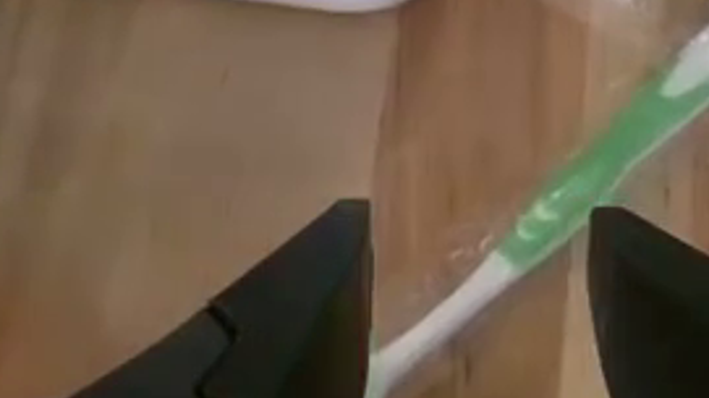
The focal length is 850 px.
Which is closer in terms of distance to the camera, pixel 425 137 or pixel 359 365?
pixel 359 365

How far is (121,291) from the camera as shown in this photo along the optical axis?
169 mm

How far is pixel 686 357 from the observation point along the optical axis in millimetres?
76

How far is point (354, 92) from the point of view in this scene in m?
0.179

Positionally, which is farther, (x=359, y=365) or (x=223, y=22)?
(x=223, y=22)

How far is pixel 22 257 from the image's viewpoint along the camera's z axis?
0.170 meters

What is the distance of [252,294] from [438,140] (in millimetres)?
102

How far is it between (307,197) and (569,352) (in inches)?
2.37

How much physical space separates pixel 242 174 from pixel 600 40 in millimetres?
83

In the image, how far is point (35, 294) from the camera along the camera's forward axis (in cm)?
16.8

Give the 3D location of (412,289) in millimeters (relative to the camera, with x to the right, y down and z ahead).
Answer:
(12, 18, 170)

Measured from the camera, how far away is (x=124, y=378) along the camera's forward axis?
0.067 meters

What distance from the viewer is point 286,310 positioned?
0.253 feet

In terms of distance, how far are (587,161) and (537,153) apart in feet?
0.034

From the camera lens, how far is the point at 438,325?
0.166m

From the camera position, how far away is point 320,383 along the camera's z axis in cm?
7.6

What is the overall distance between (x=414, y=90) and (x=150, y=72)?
5.6 centimetres

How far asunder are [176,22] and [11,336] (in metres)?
0.070

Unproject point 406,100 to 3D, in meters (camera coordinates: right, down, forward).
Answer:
(0.011, -0.021, 0.179)

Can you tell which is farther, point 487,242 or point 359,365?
point 487,242

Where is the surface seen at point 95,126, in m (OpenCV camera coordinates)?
(-0.053, -0.015, 0.176)
